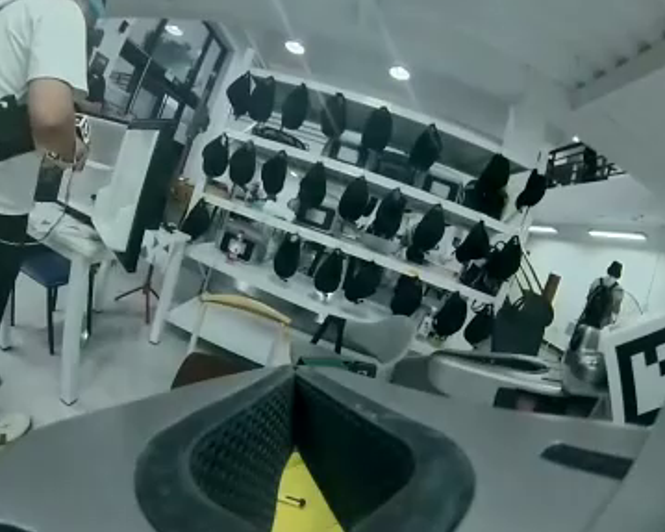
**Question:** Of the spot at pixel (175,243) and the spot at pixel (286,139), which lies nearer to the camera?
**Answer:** spot at pixel (175,243)

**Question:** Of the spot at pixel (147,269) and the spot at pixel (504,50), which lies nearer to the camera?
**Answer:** spot at pixel (504,50)

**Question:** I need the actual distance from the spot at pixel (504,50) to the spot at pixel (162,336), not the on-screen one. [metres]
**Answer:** 3.31

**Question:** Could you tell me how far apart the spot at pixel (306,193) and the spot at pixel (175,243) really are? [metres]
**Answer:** 0.76

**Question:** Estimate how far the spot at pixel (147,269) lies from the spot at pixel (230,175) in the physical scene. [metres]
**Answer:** 1.56

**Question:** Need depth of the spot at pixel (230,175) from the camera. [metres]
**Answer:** 1.46

